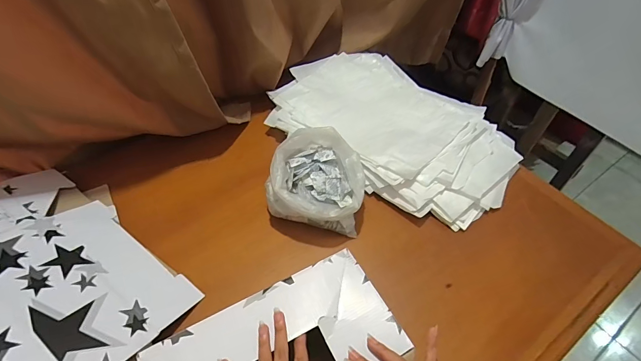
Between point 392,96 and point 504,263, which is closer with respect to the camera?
point 504,263

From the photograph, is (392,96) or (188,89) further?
(392,96)

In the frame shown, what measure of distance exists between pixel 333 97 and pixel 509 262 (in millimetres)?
457

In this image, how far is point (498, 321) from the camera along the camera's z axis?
20.25 inches

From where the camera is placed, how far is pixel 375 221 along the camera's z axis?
2.016 feet

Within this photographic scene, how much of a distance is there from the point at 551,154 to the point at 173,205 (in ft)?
4.707

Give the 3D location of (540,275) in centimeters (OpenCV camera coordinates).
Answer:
(34.9, 15.0, 55.5)

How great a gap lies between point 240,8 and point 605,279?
746 millimetres

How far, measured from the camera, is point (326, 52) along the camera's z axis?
0.859m

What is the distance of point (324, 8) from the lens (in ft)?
2.447

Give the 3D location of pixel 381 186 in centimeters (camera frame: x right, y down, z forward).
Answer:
(11.1, 1.2, 63.3)

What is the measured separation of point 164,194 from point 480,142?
24.33 inches

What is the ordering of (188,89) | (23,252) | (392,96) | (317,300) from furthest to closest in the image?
(392,96) > (188,89) > (23,252) > (317,300)

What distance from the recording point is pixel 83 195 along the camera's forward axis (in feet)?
2.094

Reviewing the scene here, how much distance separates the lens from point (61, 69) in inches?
20.99

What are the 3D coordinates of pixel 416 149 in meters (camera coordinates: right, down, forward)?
(0.178, -0.058, 0.648)

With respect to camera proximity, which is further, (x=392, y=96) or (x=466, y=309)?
(x=392, y=96)

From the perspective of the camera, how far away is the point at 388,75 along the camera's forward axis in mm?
801

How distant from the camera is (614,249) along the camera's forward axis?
567 mm

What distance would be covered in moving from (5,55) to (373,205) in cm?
59.5

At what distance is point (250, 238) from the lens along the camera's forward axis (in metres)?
0.618

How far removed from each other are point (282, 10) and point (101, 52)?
1.261ft

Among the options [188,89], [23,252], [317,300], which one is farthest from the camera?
[188,89]
